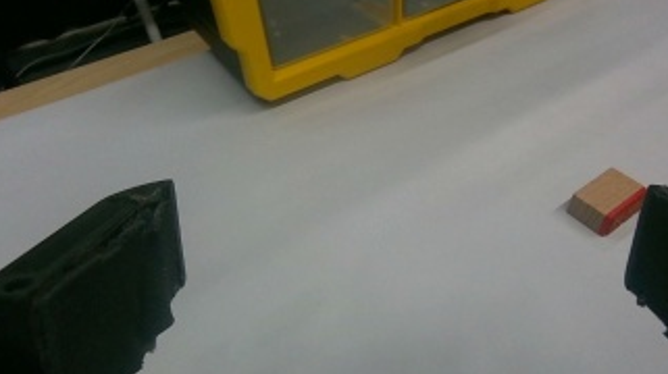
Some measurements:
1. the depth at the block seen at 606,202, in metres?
I'd estimate 0.238 m.
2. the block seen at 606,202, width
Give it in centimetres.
About 2.7 cm across.
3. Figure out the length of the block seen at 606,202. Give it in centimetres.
Best guess, 3.8 cm.
